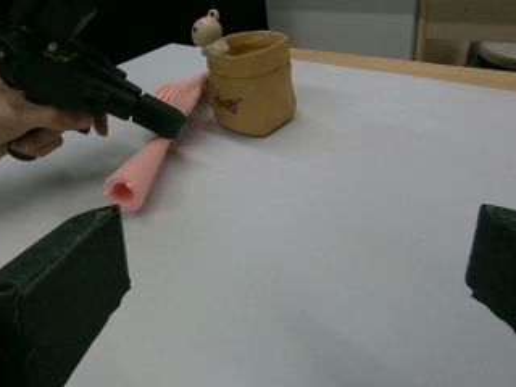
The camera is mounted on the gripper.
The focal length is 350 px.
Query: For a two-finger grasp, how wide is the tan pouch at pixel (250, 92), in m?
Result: ~0.078 m
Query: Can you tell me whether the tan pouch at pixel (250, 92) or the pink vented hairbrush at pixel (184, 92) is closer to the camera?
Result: the tan pouch
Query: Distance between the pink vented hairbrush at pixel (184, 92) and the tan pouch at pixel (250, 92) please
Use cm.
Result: ~8.6 cm
